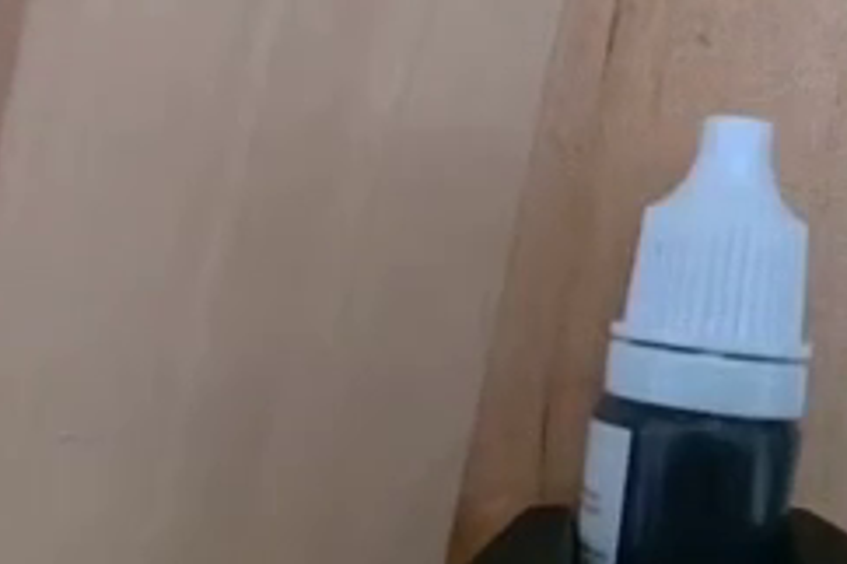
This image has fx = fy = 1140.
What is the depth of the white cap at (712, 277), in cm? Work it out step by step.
True span ≈ 2.5 cm
Endpoints: (703, 409), (725, 116)
Span in the image = √((725 - 703)² + (409 - 116)²) = 294 px
Distance = focal length · true span / span in the image = 1140 · 2.5 / 294 = 9.7 cm
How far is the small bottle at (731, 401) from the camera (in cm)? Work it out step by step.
True span ≈ 1.6 cm
Endpoints: (606, 395), (802, 405)
Span in the image = √((802 - 606)² + (405 - 395)²) = 196 px
Distance = focal length · true span / span in the image = 1140 · 1.6 / 196 = 9.3 cm
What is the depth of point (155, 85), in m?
0.095
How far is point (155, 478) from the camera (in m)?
0.098
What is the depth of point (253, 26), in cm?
9.5
